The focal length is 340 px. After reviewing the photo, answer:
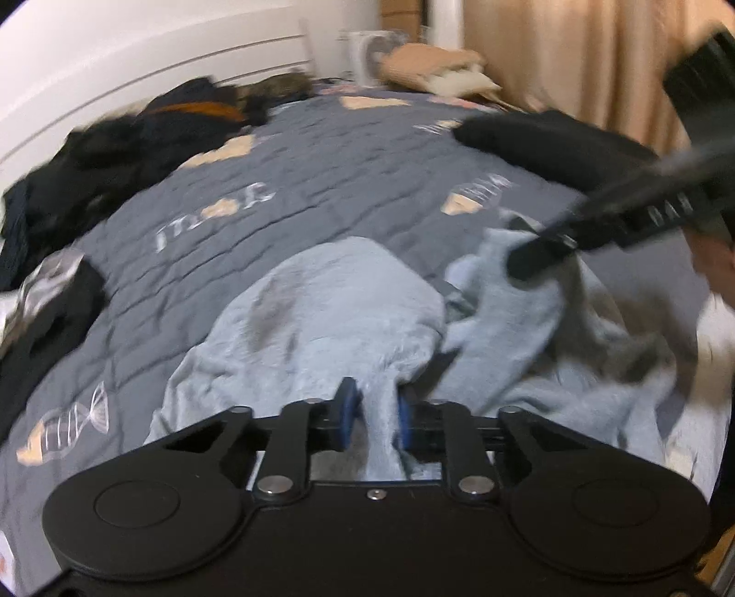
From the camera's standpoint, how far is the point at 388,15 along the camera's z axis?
147.3 centimetres

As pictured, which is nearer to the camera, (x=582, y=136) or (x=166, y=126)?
(x=582, y=136)

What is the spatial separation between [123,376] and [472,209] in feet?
1.355

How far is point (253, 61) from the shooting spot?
4.400 ft

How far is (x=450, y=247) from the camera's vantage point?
1.126 ft

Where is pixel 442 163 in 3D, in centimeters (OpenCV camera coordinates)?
(10.5, -22.2, 50.8)

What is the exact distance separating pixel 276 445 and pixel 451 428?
0.044 metres

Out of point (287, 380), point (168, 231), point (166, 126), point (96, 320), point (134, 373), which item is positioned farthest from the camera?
point (166, 126)

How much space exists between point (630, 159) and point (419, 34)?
1.691 metres

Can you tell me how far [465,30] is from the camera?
1296mm

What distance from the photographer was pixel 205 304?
0.970 ft

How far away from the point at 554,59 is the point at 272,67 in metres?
1.366

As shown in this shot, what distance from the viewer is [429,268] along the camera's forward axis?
318mm

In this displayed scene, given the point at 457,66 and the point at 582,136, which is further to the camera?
the point at 457,66

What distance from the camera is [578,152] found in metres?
0.423

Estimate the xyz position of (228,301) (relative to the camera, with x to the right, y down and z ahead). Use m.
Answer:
(-0.136, -0.001, 0.296)

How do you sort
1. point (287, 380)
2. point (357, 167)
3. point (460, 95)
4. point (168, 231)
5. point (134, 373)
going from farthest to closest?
point (460, 95), point (357, 167), point (168, 231), point (134, 373), point (287, 380)

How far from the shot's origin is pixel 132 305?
0.301 m

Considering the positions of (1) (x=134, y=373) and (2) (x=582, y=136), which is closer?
(1) (x=134, y=373)

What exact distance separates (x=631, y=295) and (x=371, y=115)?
30.52 inches

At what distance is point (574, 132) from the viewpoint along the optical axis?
17.72 inches

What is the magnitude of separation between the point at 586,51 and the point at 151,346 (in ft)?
5.262

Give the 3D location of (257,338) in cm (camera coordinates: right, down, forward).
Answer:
(-7.7, 2.4, 21.3)
